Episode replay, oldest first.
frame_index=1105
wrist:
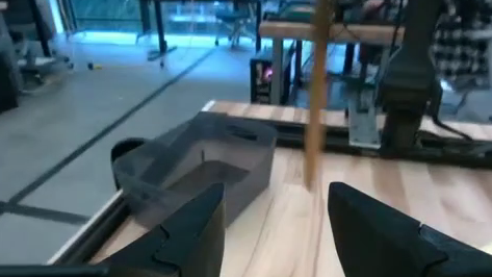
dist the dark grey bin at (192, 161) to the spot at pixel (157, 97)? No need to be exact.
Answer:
9 feet
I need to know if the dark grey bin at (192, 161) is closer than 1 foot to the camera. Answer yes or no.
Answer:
no
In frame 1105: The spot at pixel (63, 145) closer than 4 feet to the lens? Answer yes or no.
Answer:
no
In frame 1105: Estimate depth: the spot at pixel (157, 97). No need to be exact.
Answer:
10 feet
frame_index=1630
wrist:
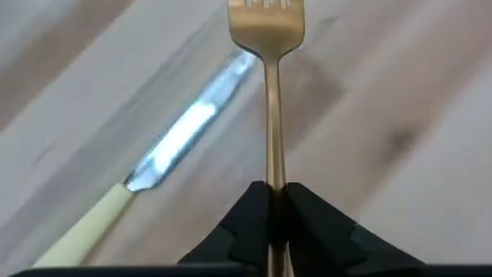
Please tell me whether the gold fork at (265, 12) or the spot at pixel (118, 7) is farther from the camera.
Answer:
the spot at pixel (118, 7)
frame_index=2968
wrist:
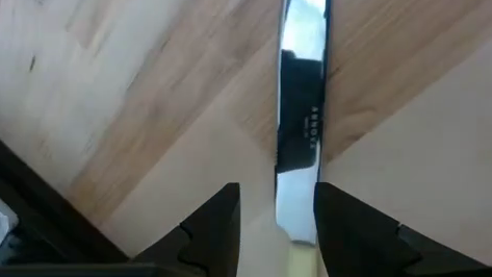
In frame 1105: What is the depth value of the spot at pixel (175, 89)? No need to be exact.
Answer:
11 feet
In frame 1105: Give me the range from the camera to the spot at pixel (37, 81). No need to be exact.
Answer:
11 feet
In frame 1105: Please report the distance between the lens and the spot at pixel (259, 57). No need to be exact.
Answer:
8 feet
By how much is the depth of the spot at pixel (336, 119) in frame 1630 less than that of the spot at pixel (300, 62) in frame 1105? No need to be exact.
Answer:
8 feet
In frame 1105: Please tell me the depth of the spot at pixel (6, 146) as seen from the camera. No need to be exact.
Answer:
8 feet
